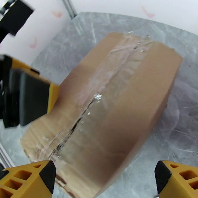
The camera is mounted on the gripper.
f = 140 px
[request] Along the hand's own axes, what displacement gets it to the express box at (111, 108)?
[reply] Right: 0.2 inches, up: 0.3 inches and forward: 2.9 inches
